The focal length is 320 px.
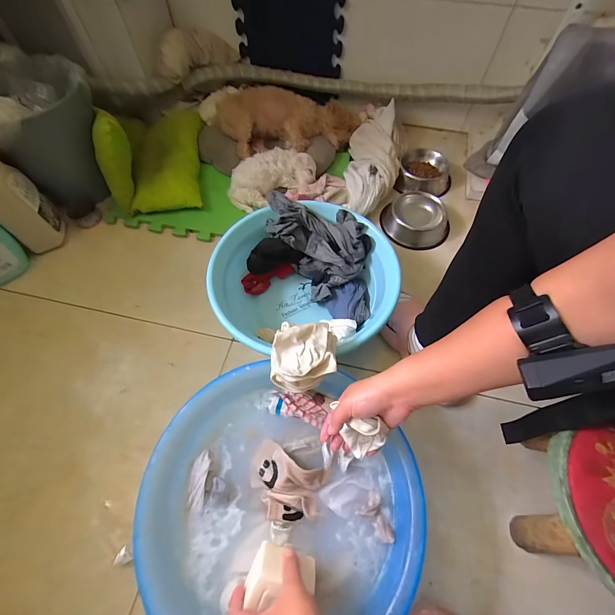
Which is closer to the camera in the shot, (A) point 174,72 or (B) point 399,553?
(B) point 399,553

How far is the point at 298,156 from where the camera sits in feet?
2.626

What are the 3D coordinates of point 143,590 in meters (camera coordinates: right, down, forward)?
(-0.191, 0.329, 0.370)

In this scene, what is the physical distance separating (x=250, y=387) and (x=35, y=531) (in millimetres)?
400

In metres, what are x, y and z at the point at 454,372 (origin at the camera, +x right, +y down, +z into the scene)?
(0.150, 0.066, 0.325)

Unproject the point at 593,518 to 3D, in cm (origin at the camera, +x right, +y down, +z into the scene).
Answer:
(32.1, 23.7, 35.8)

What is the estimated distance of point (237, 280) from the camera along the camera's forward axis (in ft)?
2.169

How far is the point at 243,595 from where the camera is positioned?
1.246ft

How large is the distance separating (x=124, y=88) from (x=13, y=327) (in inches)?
27.19

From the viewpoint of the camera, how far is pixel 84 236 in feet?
2.607

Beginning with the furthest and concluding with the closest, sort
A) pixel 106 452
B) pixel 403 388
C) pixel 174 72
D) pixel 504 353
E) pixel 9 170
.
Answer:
pixel 174 72, pixel 9 170, pixel 106 452, pixel 403 388, pixel 504 353

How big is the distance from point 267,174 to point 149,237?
0.335 m

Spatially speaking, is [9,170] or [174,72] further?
[174,72]

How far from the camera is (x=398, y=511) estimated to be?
0.440m

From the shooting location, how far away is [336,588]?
0.400 m

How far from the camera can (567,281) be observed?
278mm

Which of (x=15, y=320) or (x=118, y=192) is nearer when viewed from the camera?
(x=15, y=320)

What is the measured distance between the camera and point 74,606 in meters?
0.458

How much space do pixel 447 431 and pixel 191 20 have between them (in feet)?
4.091

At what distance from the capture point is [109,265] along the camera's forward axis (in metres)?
0.762

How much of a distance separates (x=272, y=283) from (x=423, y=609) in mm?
595

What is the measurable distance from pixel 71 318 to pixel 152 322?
0.589 ft

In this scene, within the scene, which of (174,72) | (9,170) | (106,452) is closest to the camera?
(106,452)
